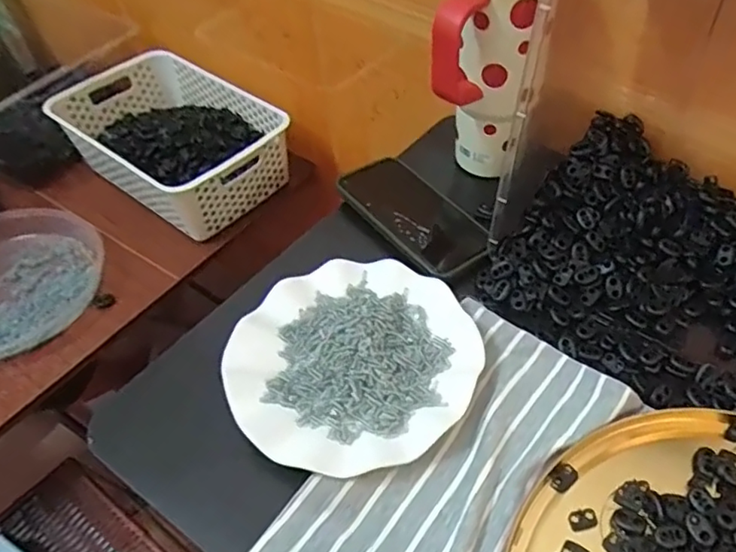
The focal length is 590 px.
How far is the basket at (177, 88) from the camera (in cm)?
86.4
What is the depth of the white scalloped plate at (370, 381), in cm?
44.7
